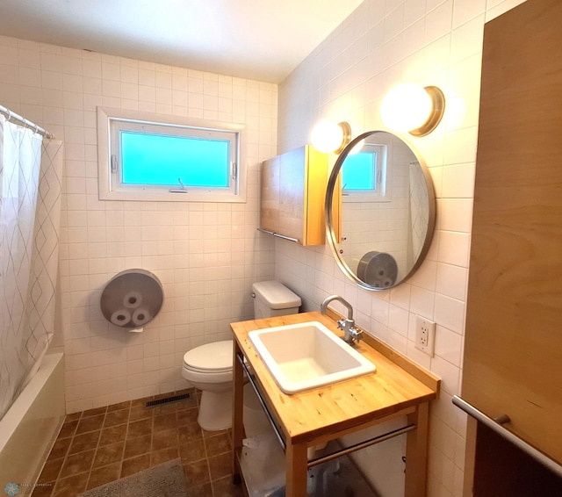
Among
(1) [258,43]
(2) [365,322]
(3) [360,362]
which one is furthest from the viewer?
(1) [258,43]

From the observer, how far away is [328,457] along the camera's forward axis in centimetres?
100

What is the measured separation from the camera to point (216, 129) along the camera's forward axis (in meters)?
2.28

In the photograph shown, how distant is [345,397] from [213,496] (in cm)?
102

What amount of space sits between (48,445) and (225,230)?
5.37ft

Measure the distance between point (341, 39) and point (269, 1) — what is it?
395mm

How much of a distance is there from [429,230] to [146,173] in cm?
187

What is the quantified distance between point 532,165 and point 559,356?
34 cm

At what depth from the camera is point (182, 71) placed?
214cm

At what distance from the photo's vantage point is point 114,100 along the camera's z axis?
202cm

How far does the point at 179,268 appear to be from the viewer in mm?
2281

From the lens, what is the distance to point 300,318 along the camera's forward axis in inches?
66.7

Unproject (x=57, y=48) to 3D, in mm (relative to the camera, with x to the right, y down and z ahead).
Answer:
(-1315, -1176, 1881)

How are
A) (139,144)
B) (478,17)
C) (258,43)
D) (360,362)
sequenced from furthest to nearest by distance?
(139,144)
(258,43)
(360,362)
(478,17)

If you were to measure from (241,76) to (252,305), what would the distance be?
1.68 meters

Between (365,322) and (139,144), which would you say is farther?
(139,144)

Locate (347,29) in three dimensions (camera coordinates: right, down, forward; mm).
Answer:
(322, -1063, 1550)

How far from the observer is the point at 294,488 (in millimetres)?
932

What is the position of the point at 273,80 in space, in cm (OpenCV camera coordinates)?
(-5, -121, 231)

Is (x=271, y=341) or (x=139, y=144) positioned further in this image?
(x=139, y=144)

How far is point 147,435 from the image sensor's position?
1.95 meters

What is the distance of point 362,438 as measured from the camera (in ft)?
5.01

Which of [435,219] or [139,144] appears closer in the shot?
[435,219]
